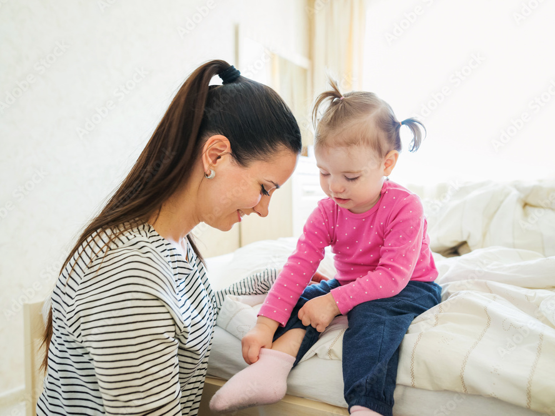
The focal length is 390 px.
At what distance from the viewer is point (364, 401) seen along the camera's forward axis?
65 centimetres

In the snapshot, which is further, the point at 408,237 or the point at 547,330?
the point at 408,237

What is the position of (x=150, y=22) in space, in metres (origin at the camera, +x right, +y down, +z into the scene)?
(-0.70, -1.03, 2.15)

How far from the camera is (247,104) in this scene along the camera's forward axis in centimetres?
71

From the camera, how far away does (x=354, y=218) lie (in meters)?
0.98

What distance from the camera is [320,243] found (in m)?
1.01

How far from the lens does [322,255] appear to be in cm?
100

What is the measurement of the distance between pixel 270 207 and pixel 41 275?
1.65 metres

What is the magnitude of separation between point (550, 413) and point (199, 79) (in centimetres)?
81

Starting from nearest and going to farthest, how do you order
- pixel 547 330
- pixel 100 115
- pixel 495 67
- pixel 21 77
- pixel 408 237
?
pixel 547 330, pixel 408 237, pixel 21 77, pixel 100 115, pixel 495 67

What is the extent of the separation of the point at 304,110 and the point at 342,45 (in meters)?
0.65

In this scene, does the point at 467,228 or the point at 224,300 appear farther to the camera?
the point at 467,228

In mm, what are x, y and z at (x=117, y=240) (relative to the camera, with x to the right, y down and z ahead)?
(-258, 52, 626)

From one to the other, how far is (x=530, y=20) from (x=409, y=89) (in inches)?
35.0

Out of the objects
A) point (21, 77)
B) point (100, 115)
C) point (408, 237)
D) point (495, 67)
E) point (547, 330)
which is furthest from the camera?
point (495, 67)

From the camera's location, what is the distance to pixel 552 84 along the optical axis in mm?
2587

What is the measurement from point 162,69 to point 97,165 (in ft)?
2.36

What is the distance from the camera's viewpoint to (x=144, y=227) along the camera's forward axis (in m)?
0.67

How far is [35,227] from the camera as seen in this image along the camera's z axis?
1667mm

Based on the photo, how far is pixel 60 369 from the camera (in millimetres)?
654

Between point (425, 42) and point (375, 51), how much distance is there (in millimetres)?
412

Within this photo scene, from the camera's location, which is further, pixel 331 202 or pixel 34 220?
pixel 34 220

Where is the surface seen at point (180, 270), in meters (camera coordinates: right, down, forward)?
(-0.18, 0.11, 0.71)
